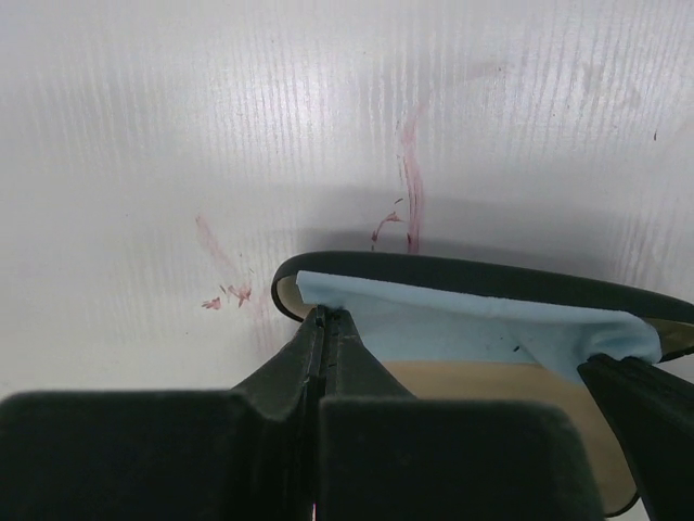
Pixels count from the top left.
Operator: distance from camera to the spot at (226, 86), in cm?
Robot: 16.6 cm
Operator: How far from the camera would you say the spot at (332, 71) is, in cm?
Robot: 16.2 cm
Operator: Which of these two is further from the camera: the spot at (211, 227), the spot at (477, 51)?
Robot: the spot at (211, 227)
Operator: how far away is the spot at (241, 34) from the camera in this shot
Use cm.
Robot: 16.0 cm
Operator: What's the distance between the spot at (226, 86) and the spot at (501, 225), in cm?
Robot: 12.5 cm
